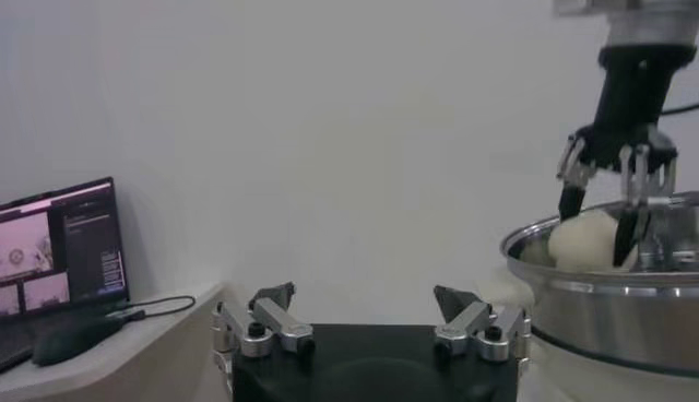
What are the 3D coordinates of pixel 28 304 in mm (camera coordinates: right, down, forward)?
(-667, 211, 737)

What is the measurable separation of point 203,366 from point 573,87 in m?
0.906

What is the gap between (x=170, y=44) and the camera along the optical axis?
71.9 centimetres

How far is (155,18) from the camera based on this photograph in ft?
2.362

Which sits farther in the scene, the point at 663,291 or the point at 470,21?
the point at 470,21

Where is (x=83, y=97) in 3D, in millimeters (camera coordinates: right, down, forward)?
(-559, -218, 742)

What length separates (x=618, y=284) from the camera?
0.261 meters

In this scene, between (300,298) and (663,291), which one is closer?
(663,291)

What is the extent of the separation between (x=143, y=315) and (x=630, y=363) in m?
0.626

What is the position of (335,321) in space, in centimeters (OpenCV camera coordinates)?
(-3.1, 23.8, 71.7)

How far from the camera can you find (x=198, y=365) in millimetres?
743

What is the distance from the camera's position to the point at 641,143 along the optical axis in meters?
0.310

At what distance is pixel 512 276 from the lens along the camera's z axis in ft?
1.209

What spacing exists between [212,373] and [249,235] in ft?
0.996

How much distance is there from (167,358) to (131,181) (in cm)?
37.6

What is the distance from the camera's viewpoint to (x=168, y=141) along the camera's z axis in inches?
28.63

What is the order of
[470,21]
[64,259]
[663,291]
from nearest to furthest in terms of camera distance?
[663,291], [470,21], [64,259]

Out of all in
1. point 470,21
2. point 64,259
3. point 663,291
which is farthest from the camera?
point 64,259

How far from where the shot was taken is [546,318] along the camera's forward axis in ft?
1.065

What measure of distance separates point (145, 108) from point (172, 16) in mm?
191

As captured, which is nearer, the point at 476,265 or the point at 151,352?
the point at 476,265

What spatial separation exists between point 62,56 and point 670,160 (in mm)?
1017

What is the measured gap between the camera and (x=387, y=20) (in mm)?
673
